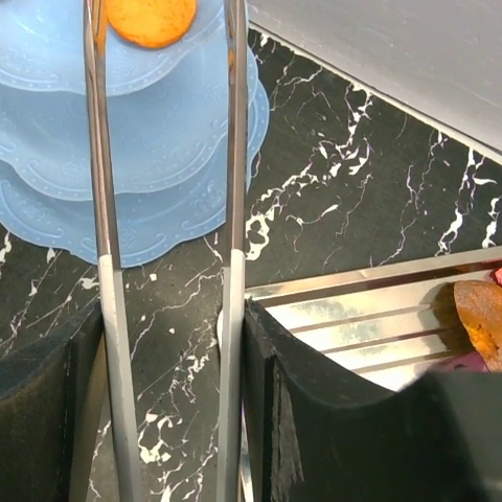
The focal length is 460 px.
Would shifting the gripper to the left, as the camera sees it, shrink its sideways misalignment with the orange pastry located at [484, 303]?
no
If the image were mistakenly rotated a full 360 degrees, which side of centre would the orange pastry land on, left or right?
right
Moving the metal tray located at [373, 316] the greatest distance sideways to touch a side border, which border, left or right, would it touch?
left
